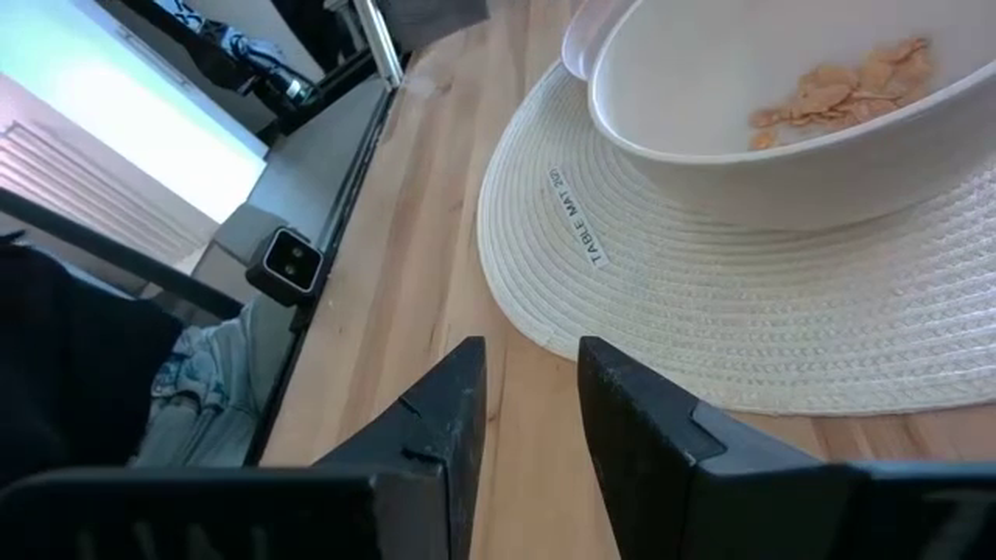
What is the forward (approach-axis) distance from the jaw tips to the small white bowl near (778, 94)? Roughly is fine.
Approximately 15 cm.
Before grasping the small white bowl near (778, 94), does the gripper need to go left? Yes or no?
No.
